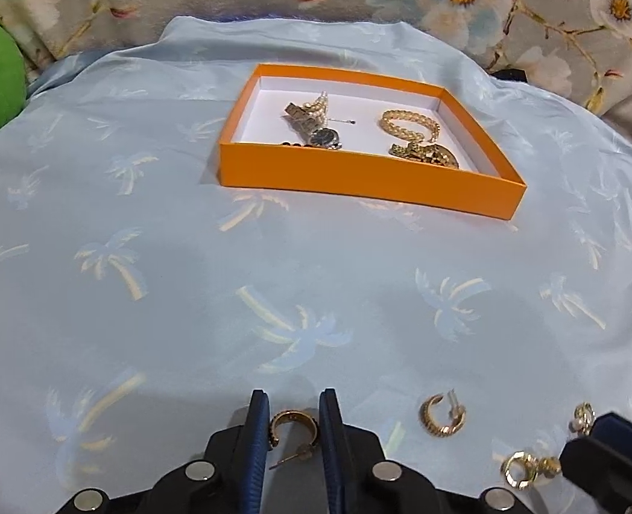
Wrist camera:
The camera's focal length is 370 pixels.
Q1. Which is further into the scene, the spot at (76, 118) or the palm-print blue cloth at (231, 273)? Use a full sentence.
A1. Comparing the spot at (76, 118) with the palm-print blue cloth at (231, 273), the object at greater depth is the spot at (76, 118).

Q2. Distance of the orange box at (370, 177) from the lens? Use a full sentence.
A2. The orange box at (370, 177) appears at a camera distance of 22.5 centimetres.

Q3. the depth at the gold watch at (431, 152)? Use a full sentence.
A3. Measured from the camera, the gold watch at (431, 152) is 28.1 centimetres away.

Q4. Is it the case that the spot at (73, 71) is closer to the camera than the dark-faced watch at (323, 136)? Yes or no?
A4. No.

Q5. From this vantage point, how far off is the spot at (545, 222)? Use a full sentence.
A5. The spot at (545, 222) appears at a camera distance of 25.4 centimetres.

Q6. How far away does the spot at (129, 347) sit from the point where this was shot? Use a full sentence.
A6. In this image, the depth of the spot at (129, 347) is roughly 13.4 centimetres.

Q7. How far away from the viewer does the spot at (534, 68) sit? Use a full sentence.
A7. The distance from the camera to the spot at (534, 68) is 49.3 centimetres.

